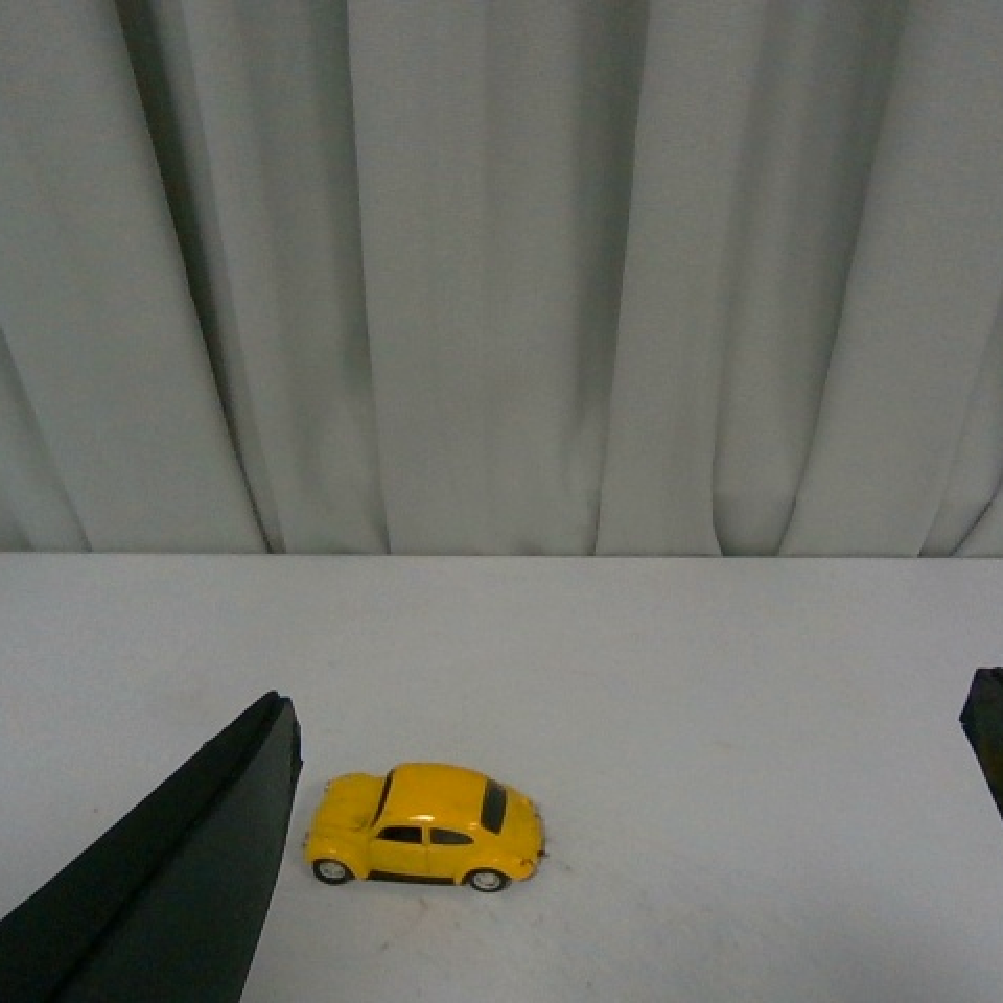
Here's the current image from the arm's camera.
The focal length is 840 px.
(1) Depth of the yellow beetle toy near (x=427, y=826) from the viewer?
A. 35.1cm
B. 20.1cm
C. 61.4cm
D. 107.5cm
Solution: A
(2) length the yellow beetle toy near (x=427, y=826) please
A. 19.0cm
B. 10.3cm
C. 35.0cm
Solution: B
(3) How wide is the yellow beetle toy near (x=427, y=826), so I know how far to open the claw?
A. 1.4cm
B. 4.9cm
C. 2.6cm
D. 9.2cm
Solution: B
